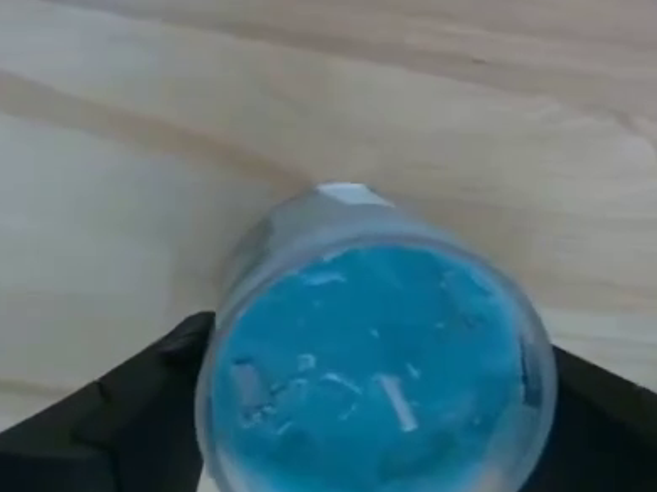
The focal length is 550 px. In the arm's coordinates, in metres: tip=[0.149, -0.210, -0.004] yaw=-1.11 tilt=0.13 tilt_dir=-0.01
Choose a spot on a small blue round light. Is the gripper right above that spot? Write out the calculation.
Small blue round light: pixel (373, 368)
Going straight down, the gripper lands at: (350, 336)
Error right in the image ~ -0.003 m
Error up in the image ~ 0.008 m (measured parallel to the ground, though from here the point appears below the landing spot)
Image right, in the arm's axes = (cos(yaw), sin(yaw)) = (cos(-1.11), sin(-1.11)) = (0.445, -0.896)
Image up, in the arm's axes = (-sin(yaw), cos(yaw)) = (0.896, 0.445)
Move = error right * image right + error up * image up = -0.003 * (0.445, -0.896) + 0.008 * (0.896, 0.445) = (0.006, 0.006) m
New position = tip + move = (0.149, -0.210) + (0.006, 0.006) = (0.155, -0.204) m
Distance to move = sqrt(0.006**2 + 0.006**2) = 0.008 m
Lined up (within 0.02 m)? 0.008 < 0.02, so yes
